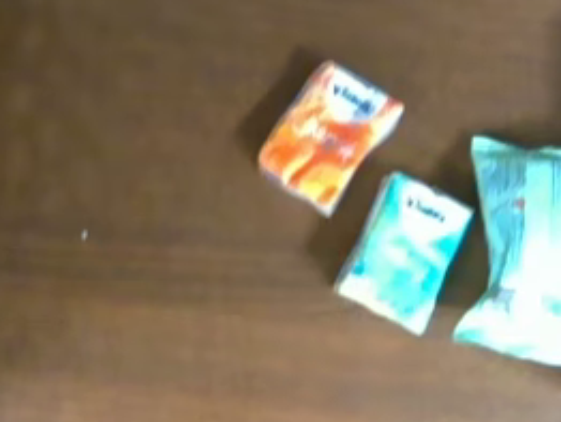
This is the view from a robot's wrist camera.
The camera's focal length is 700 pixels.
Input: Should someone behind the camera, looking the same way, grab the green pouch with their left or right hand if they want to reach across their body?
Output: left
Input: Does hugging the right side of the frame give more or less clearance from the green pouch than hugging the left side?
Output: less
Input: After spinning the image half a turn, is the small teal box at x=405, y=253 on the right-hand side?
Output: no
